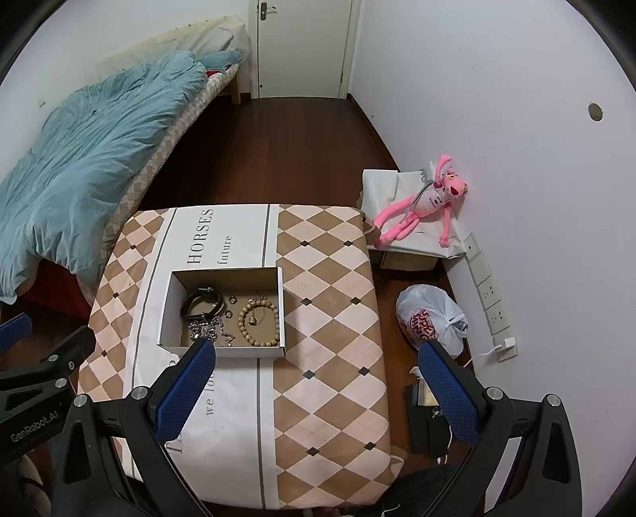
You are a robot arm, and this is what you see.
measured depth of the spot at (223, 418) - 12 inches
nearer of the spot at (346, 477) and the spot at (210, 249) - the spot at (346, 477)
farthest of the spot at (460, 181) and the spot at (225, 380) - the spot at (460, 181)
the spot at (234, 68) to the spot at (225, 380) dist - 80 inches
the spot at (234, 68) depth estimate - 52 inches
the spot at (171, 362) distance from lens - 13 inches
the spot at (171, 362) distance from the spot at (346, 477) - 13 inches
